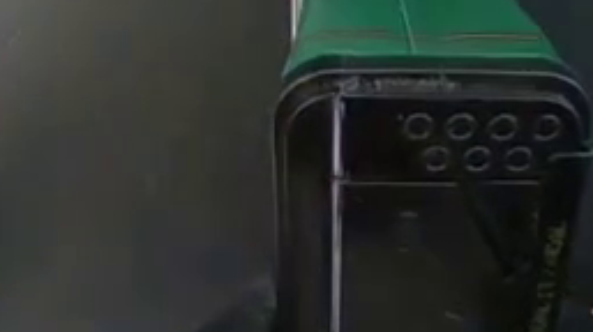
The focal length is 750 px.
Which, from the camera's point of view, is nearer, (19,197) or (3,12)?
(3,12)

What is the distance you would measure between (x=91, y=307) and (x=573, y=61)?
14.5cm

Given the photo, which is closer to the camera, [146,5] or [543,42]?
[543,42]

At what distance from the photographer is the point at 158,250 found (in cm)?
19.9

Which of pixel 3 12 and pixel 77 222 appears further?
pixel 77 222

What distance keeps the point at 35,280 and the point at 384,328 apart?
0.151m

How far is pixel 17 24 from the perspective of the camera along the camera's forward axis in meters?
0.160

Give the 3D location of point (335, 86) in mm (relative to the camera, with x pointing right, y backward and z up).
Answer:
(4, -71, 8)

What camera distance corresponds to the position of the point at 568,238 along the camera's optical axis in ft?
0.251

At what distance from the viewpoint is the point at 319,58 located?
0.074 meters

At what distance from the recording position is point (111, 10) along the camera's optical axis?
157 millimetres

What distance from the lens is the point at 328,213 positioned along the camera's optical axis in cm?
7.6

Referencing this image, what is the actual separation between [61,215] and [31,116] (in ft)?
0.100

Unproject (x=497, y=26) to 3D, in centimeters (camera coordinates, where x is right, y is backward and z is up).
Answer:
(2.2, -8.0, 1.5)

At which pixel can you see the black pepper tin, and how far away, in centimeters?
(430,183), 7.4 centimeters

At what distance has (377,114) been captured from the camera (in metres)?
0.071

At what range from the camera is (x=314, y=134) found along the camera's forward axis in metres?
0.073
